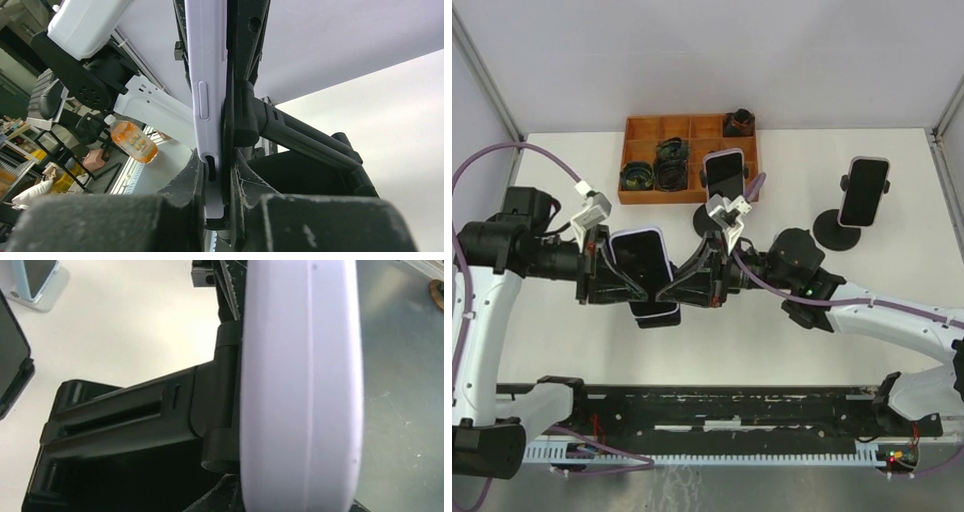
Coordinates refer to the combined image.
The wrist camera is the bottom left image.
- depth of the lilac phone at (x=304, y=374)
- 72 millimetres or so.
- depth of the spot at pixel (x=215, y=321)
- 561 millimetres or so.
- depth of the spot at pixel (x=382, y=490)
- 542 millimetres or so.
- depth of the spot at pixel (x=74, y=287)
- 502 millimetres or so.
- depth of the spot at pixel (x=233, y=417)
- 112 millimetres or so.
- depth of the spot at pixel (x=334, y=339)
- 73 millimetres or so.
